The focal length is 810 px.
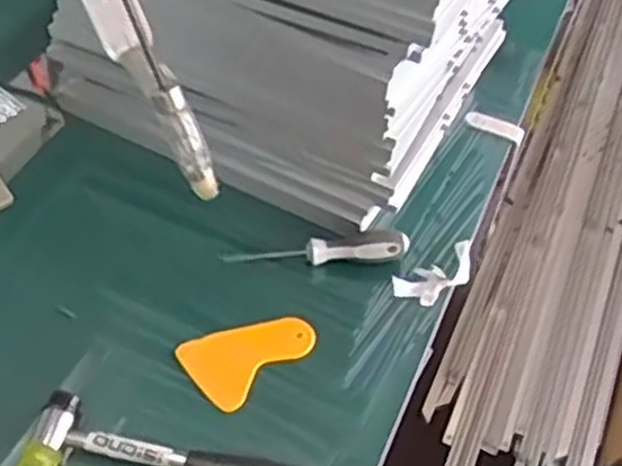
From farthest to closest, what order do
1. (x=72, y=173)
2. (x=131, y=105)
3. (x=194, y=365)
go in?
(x=72, y=173)
(x=131, y=105)
(x=194, y=365)

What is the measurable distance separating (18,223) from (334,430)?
0.422 metres

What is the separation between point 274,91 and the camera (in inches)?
26.57

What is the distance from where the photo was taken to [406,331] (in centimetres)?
93.2

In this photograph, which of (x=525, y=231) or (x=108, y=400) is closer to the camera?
(x=525, y=231)

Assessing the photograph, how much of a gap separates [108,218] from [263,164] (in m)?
0.239

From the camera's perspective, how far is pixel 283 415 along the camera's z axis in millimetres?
952

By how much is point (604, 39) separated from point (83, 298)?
0.902 m

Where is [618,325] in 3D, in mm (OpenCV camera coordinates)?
(343, 104, 904)

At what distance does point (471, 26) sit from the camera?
69.9 centimetres

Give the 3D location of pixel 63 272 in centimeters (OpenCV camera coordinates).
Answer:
(-28.3, 4.6, 93.4)

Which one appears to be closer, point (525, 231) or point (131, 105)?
point (131, 105)

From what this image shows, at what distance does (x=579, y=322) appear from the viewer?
0.922m

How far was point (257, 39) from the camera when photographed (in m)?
0.646

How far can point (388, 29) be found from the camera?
533 mm

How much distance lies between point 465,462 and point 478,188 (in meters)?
0.342

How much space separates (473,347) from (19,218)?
20.23 inches

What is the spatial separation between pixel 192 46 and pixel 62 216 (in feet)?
0.968

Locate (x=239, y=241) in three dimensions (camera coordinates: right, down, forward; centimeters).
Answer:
(-7.3, 0.9, 83.3)

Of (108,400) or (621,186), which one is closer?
(621,186)

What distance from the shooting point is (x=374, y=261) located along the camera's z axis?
0.702m

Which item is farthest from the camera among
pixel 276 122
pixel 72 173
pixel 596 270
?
pixel 596 270

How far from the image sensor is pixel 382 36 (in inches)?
21.32
